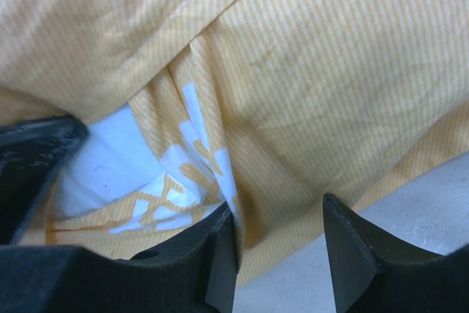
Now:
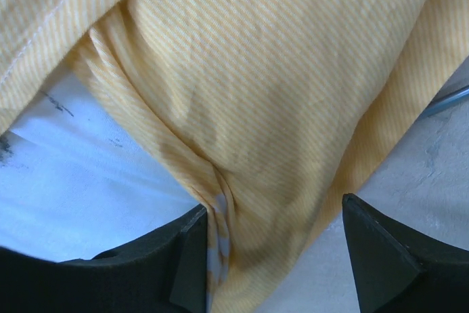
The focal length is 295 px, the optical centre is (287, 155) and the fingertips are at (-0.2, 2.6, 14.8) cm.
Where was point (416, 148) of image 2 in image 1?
out of view
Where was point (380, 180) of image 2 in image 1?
[454, 190]
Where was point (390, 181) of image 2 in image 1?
[465, 193]
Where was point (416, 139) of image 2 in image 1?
out of view
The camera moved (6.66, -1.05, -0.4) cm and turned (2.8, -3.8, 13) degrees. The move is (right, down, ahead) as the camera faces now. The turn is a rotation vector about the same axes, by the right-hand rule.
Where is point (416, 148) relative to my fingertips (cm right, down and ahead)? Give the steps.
Same point in image 1: out of view, so can't triangulate
Depth ~ 17.5 cm
Right of the camera = (x - centre x) * depth / focal length = (416 - 287) * 17.5 / 295 = 7.7 cm
Down from the camera = (y - centre y) * depth / focal length = (148 - 155) * 17.5 / 295 = -0.4 cm
Offset = (right, down, depth) - fingertips = (7.7, -0.4, 17.5) - (-0.2, 2.6, 14.8) = (7.9, -3.0, 2.7) cm
Would closing now pinch that exact spot? no
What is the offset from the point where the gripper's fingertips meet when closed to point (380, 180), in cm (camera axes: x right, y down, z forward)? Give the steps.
Same point in image 1: (454, 190)
Lens distortion: small
Without the rotation = (454, 190) rotated by (-2.8, 3.8, -13) degrees = (487, 164)
Shift in x = 487 - 380 = 107 px
Pixels from centre = 487 - 287 = 200 px
Depth = (focal length * move right - pixels from centre * move ahead) / shift = (295 * 6.66 - 200 * (-0.4)) / 107 = (1964.7 - (-80)) / 107 = 2044.7 / 107 = 19.1 cm
Right of the camera = (x - centre x) * depth / focal length = (380 - 287) * 19.1 / 295 = 6.0 cm
Down from the camera = (y - centre y) * depth / focal length = (180 - 155) * 19.1 / 295 = 1.6 cm
Offset = (right, down, depth) - fingertips = (6.0, 1.6, 19.1) - (-0.2, 2.6, 14.8) = (6.2, -1.0, 4.3) cm
Would closing now pinch that exact spot? no
